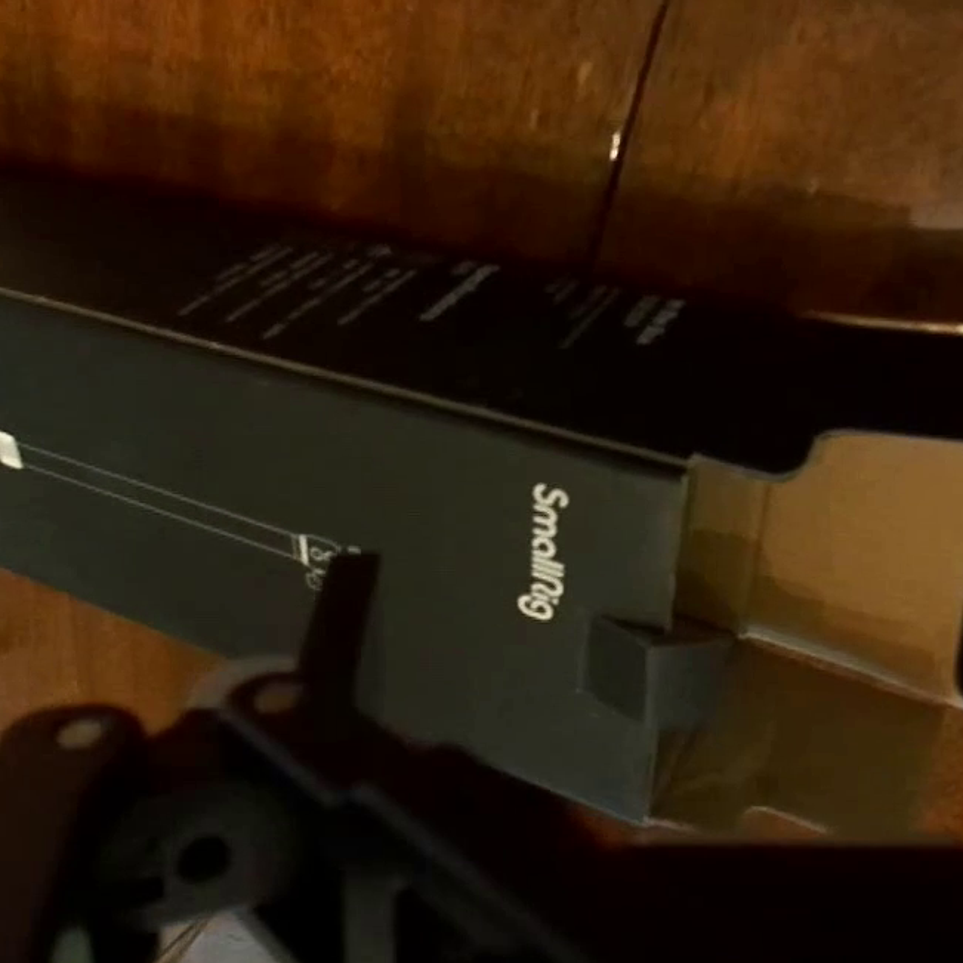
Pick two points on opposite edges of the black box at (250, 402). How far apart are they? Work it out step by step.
Real size: about 10.4 cm
Endpoints: (209, 646), (282, 220)
Size in the image = sqrt((282 - 209)^2 + (646 - 220)^2) = 432 px
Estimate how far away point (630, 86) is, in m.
0.22
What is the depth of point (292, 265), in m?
0.24
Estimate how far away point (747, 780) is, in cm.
22.7
